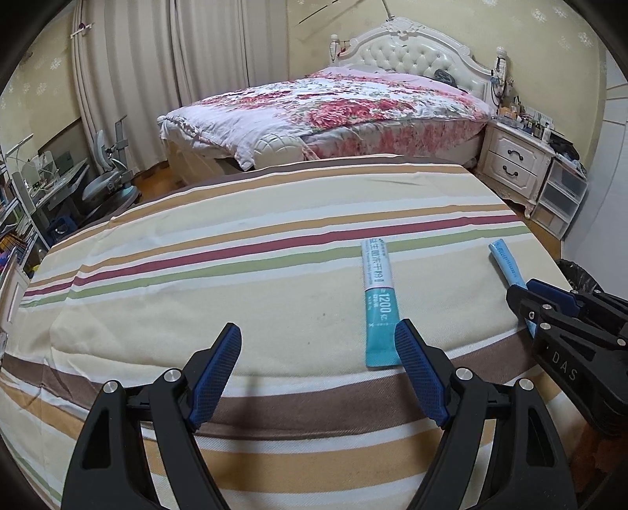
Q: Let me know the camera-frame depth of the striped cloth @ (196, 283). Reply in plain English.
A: Judging by eye, the striped cloth @ (196, 283) is 17.3 cm from the camera.
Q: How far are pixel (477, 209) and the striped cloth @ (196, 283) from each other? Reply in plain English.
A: The striped cloth @ (196, 283) lies at a distance from pixel (477, 209) of about 28.3 cm.
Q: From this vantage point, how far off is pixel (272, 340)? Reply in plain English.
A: The photo places pixel (272, 340) at a depth of 14.0 cm.
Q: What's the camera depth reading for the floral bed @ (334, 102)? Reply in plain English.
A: In this image, the depth of the floral bed @ (334, 102) is roughly 59.8 cm.
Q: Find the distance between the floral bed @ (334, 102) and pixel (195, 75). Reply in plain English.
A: As the crow flies, the floral bed @ (334, 102) to pixel (195, 75) is 223.9 cm.
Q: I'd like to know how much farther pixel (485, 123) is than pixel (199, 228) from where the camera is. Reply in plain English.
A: Pixel (485, 123) is more remote from the camera than pixel (199, 228) by 85.6 cm.
